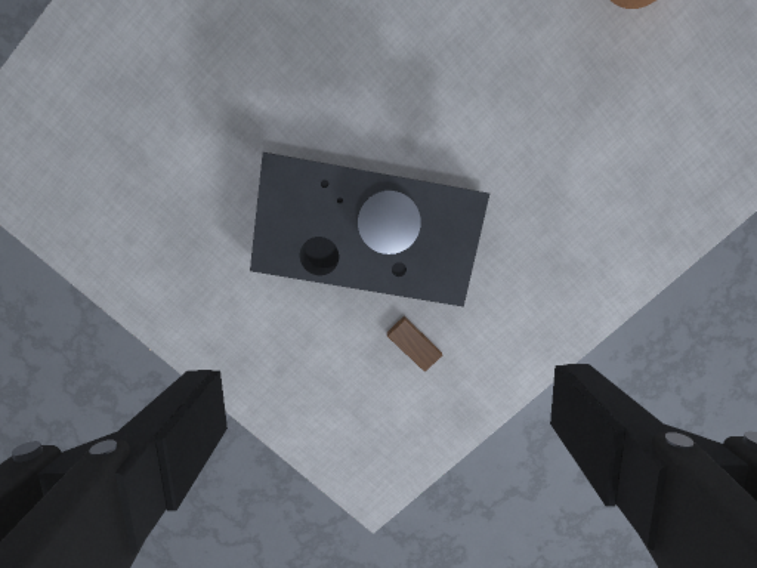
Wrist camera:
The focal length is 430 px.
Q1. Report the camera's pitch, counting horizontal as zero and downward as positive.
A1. 76°

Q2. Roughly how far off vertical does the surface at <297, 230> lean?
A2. 90°

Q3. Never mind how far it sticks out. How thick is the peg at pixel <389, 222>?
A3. 5 centimetres

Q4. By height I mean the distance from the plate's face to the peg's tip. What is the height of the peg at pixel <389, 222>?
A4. 2 centimetres

